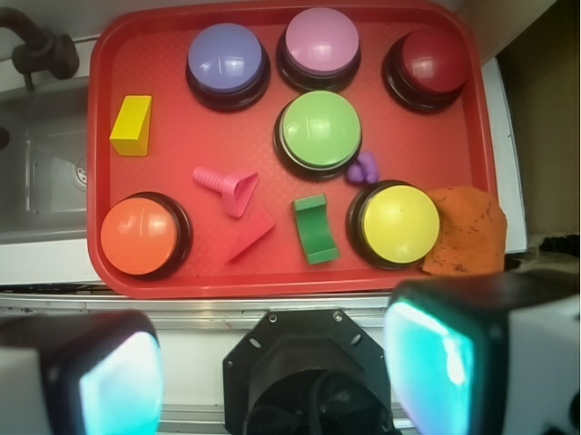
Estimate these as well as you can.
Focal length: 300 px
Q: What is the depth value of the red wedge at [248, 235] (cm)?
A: About 27.2 cm.
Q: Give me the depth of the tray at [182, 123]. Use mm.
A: About 304 mm.
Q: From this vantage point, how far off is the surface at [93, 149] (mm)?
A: About 284 mm.
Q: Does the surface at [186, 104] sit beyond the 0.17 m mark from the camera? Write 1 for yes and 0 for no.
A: 1
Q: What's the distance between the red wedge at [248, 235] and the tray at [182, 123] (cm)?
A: About 13.7 cm.
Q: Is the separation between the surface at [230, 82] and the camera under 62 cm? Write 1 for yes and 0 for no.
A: 1
